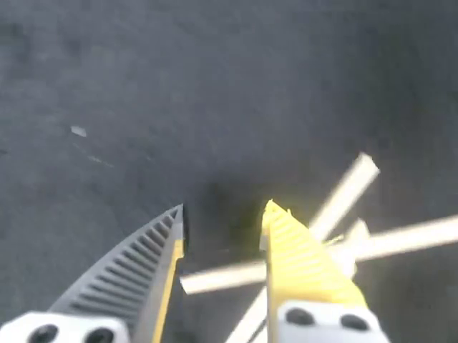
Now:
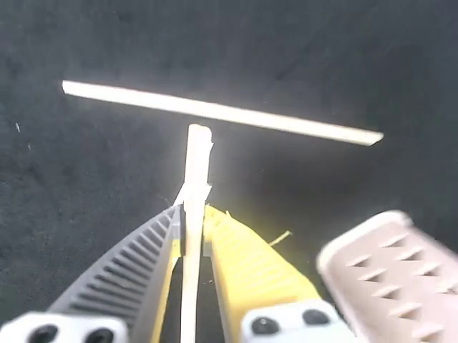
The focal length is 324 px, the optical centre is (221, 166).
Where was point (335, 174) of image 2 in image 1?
out of view
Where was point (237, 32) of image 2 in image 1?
out of view
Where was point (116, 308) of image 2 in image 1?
on the gripper
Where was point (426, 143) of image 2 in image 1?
out of view
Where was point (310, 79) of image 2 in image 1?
out of view
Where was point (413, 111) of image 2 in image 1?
out of view
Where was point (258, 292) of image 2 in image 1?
on the gripper
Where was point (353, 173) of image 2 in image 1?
out of view
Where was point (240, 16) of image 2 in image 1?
out of view
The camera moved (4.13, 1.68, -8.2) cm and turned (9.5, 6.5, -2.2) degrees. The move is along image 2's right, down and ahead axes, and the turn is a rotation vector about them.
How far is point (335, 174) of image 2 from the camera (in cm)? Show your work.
Match in image 1: out of view, so can't triangulate
Depth ~ 23.7 cm
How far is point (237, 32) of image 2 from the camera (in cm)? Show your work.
Match in image 1: out of view, so can't triangulate
Depth ~ 20.3 cm
